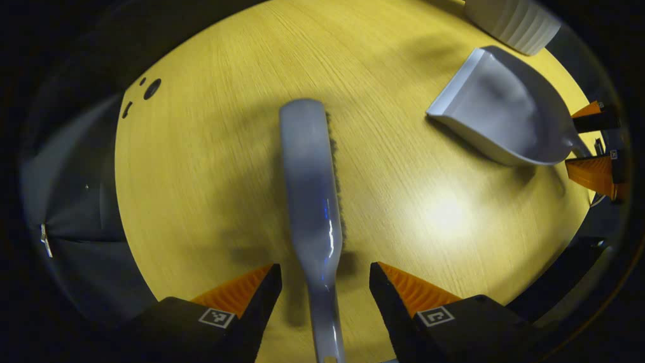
Q: depth of the desk @ 204,199
Report lengths in inches.
A: 7.3 in
Q: Distance of the surface at 338,110 from the lens? Report lengths in inches.
A: 7.0 in
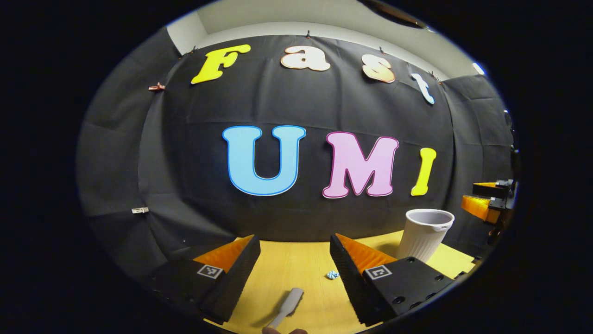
Q: depth of the yellow desktop @ 297,269
Report lengths in inches.
A: 17.9 in
Q: Distance of the surface at 308,94 from the lens? Report lengths in inches.
A: 18.9 in
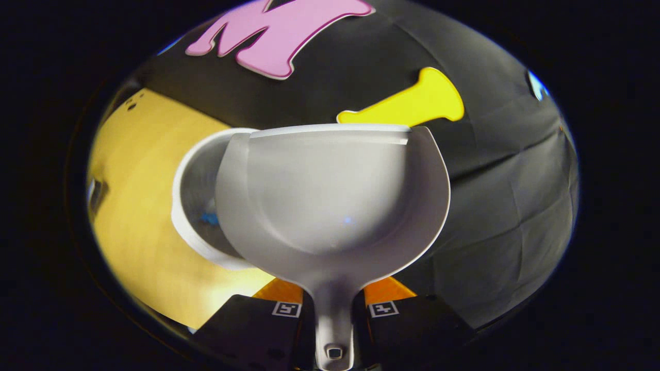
Q: depth of the grey dustpan @ 335,196
Report lengths in inches.
A: 5.9 in
Q: Distance of the surface at 298,131 from the lens? Report lengths in inches.
A: 6.0 in
